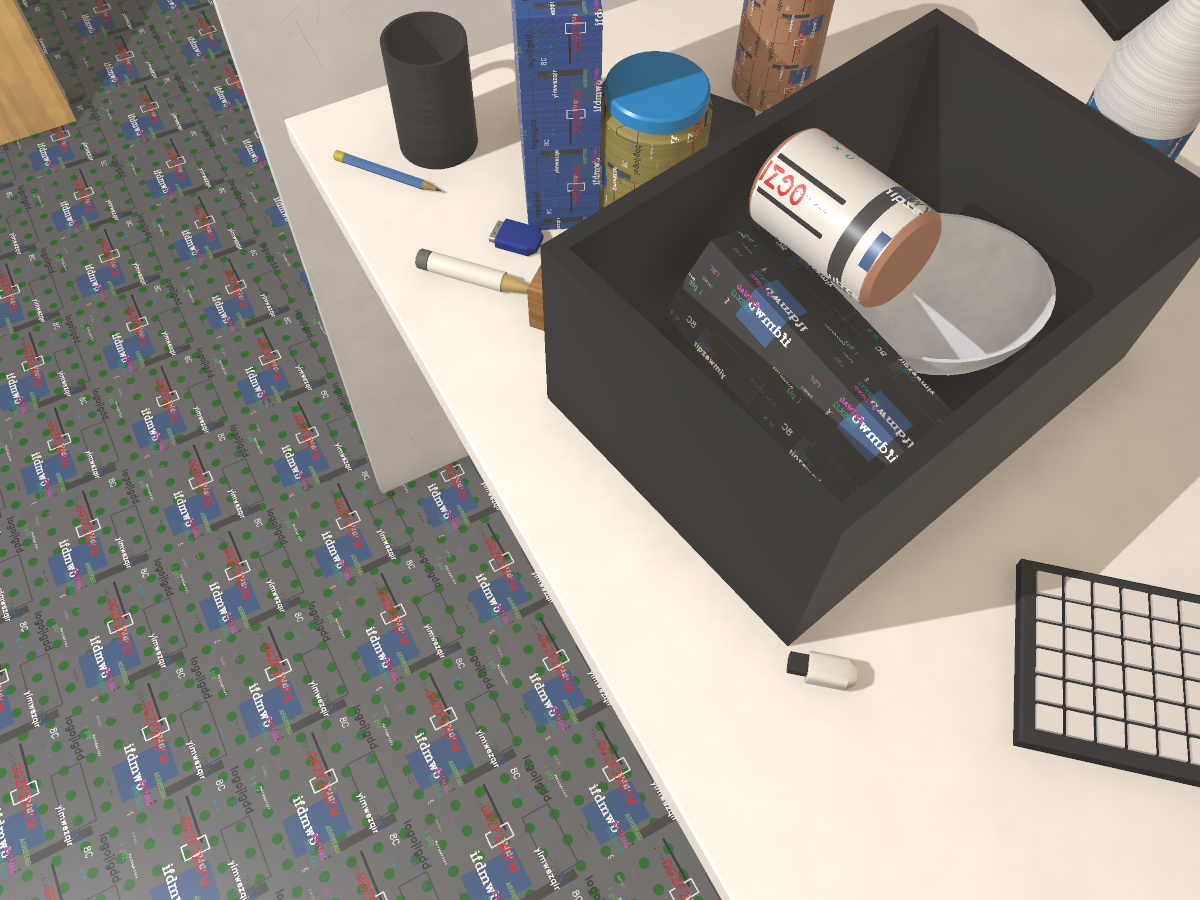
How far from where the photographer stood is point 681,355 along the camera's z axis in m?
0.60

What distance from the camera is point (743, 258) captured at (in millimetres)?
696

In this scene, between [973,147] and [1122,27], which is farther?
[1122,27]

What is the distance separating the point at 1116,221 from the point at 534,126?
0.43 meters

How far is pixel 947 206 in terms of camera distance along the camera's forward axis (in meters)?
0.86

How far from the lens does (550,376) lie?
761mm

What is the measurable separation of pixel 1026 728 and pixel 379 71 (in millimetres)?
895

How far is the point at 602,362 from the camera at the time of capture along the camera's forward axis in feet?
2.20

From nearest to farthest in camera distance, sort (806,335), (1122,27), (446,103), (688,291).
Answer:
(806,335) < (688,291) < (446,103) < (1122,27)

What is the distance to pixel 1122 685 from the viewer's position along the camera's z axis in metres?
0.66

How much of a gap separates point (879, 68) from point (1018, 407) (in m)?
0.28

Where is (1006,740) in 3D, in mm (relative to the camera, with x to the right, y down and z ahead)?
(261, 186, 660)

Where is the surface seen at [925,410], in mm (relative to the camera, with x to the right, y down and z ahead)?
(215, -26, 681)

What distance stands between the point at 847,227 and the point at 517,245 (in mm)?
309

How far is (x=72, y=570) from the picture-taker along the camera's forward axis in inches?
66.20

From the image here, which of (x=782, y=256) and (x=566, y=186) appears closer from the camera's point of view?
(x=782, y=256)

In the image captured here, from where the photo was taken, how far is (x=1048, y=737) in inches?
25.50

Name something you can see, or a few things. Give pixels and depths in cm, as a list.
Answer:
- pencil (383, 171): 90.4 cm
- box (802, 359): 67.5 cm
